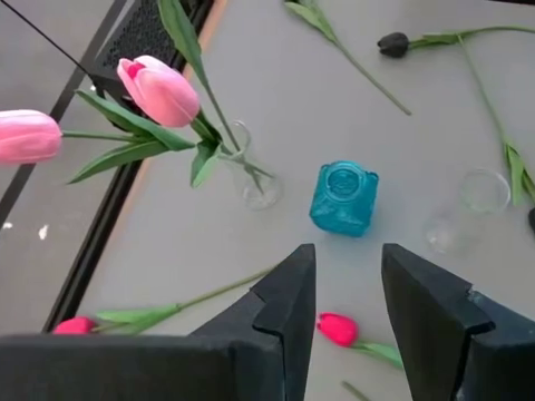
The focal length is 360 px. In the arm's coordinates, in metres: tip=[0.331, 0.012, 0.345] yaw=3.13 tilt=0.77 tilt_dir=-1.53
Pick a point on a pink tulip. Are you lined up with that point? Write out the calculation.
Pink tulip: at (161, 90)
Going straight down, the gripper lands at: (343, 338)
Gap right in the picture: about -0.091 m
Gap up in the picture: about 0.102 m
Picture right, in the arm's axes = (cos(yaw), sin(yaw)) = (cos(3.13), sin(3.13)) = (-1.000, 0.012)
Picture up, in the arm's axes = (-sin(yaw), cos(yaw)) = (-0.012, -1.000)
Move = gap right * picture right + gap up * picture up = -0.091 * (-1.000, 0.012) + 0.102 * (-0.012, -1.000) = (0.090, -0.103) m
Target = tip + move = (0.331, 0.012) + (0.090, -0.103) = (0.421, -0.091) m
Length of the move = sqrt(0.090^2 + (-0.103)^2) = 0.137 m
Lined up (within 0.02 m)? 0.137 >= 0.02, so no
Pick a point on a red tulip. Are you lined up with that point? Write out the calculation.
Red tulip: at (337, 326)
Going straight down, the gripper lands at: (343, 338)
Gap right in the picture: about -0.007 m
Gap up in the picture: about 0.013 m
Picture right, in the arm's axes = (cos(yaw), sin(yaw)) = (cos(3.13), sin(3.13)) = (-1.000, 0.012)
Picture up, in the arm's axes = (-sin(yaw), cos(yaw)) = (-0.012, -1.000)
Move = gap right * picture right + gap up * picture up = -0.007 * (-1.000, 0.012) + 0.013 * (-0.012, -1.000) = (0.007, -0.013) m
Target = tip + move = (0.331, 0.012) + (0.007, -0.013) = (0.338, -0.001) m
Length of the move = sqrt(0.007^2 + (-0.013)^2) = 0.015 m
Lined up (within 0.02 m)? 0.015 < 0.02, so yes
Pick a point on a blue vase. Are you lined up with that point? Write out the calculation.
Blue vase: at (347, 188)
Going straight down, the gripper lands at: (343, 338)
Gap right in the picture: about 0.007 m
Gap up in the picture: about 0.136 m
Picture right, in the arm's axes = (cos(yaw), sin(yaw)) = (cos(3.13), sin(3.13)) = (-1.000, 0.012)
Picture up, in the arm's axes = (-sin(yaw), cos(yaw)) = (-0.012, -1.000)
Move = gap right * picture right + gap up * picture up = 0.007 * (-1.000, 0.012) + 0.136 * (-0.012, -1.000) = (-0.009, -0.136) m
Target = tip + move = (0.331, 0.012) + (-0.009, -0.136) = (0.322, -0.124) m
Length of the move = sqrt((-0.009)^2 + (-0.136)^2) = 0.136 m
Lined up (within 0.02 m)? 0.136 >= 0.02, so no
